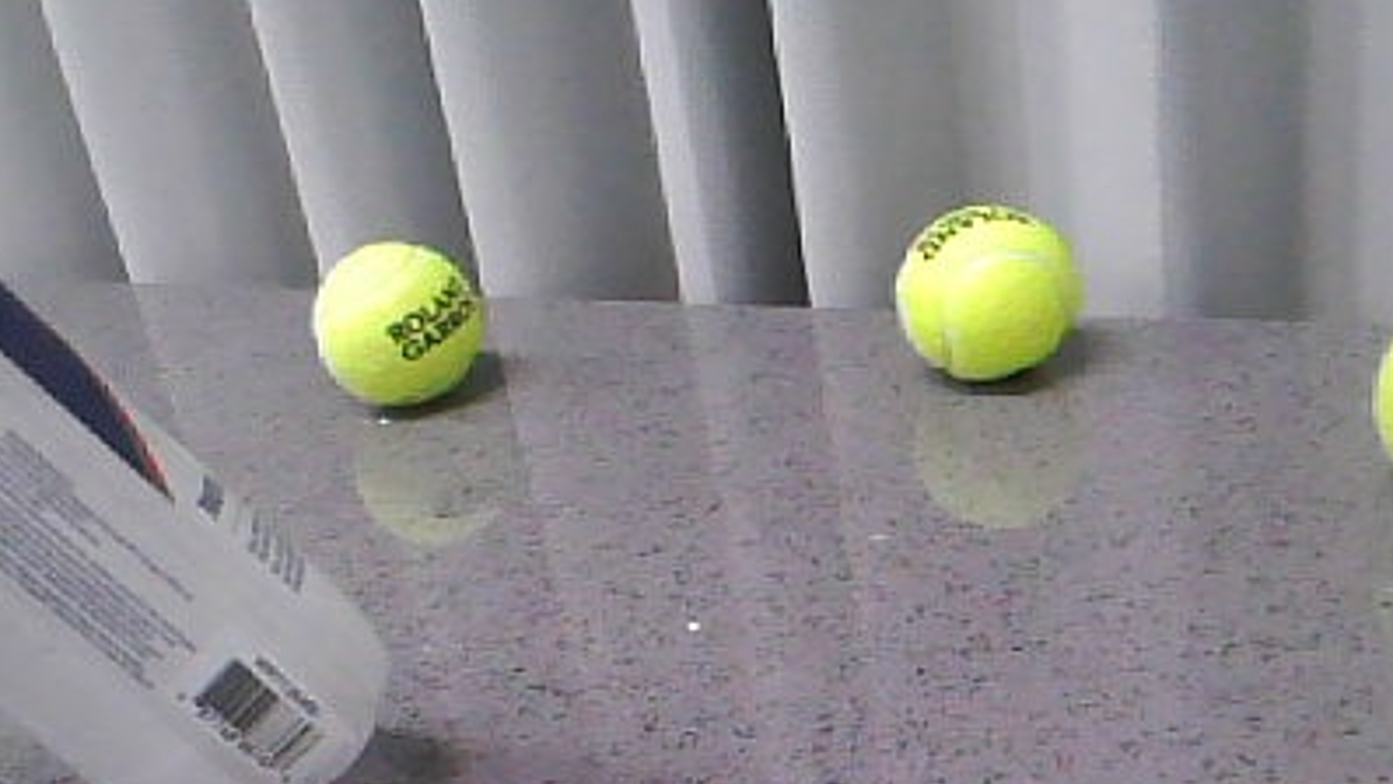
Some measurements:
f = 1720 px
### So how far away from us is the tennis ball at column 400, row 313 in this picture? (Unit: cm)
69.2 cm

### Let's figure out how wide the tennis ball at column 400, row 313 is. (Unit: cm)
6.7 cm

